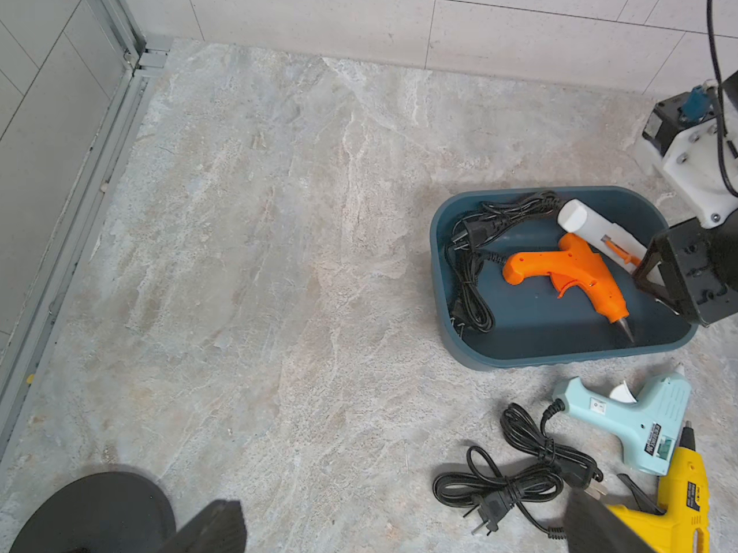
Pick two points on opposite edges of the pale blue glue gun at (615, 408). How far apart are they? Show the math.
Real size: about 12.0 cm
Edge pixels: (553, 390), (681, 428)
Size in pixels = sqrt((681 - 553)^2 + (428 - 390)^2) = 134 px
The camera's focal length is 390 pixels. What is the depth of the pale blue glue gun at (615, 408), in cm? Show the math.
Depth = focal length * real size / size in pixels = 390 * 12.0 / 134 = 34.9 cm
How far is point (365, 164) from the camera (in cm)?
44.7
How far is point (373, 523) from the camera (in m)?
0.316
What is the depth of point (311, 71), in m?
0.493
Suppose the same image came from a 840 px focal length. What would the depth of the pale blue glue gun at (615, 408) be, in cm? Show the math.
Depth = focal length * real size / size in pixels = 840 * 12.0 / 134 = 75.2 cm
